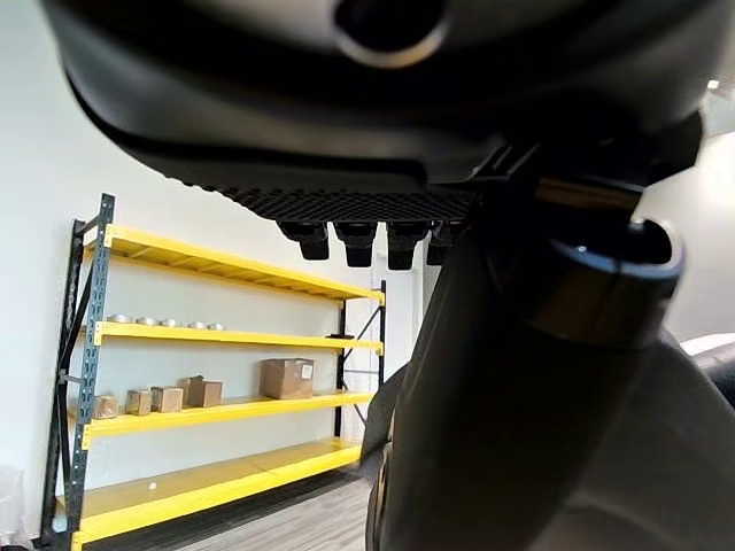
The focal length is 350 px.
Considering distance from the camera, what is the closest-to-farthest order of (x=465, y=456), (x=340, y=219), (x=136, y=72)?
(x=136, y=72) < (x=465, y=456) < (x=340, y=219)

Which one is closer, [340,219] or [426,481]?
[426,481]

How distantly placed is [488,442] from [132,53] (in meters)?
0.090

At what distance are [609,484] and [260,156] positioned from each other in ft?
0.347

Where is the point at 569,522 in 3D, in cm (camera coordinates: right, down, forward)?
(4.5, 5.6, 8.6)

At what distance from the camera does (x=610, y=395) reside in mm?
69

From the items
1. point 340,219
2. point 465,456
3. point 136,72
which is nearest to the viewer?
point 136,72

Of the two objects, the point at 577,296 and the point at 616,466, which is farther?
the point at 616,466

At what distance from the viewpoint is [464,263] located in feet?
0.236

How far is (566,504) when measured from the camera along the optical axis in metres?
0.083

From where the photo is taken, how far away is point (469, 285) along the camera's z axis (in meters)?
0.071

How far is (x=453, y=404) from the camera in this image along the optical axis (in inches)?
2.94

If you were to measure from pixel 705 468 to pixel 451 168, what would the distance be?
88mm

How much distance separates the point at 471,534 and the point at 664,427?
0.158 ft

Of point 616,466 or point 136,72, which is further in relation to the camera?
point 616,466

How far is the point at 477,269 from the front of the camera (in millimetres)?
69

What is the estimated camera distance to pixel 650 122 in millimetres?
54

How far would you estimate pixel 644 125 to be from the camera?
0.054m

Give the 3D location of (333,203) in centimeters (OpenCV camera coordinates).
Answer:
(-1.3, -2.2, 8.9)

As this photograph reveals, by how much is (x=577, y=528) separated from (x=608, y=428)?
31mm

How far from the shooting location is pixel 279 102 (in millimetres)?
55

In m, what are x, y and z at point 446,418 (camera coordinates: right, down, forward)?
(0.013, 0.027, 0.075)

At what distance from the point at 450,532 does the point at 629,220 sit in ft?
0.246
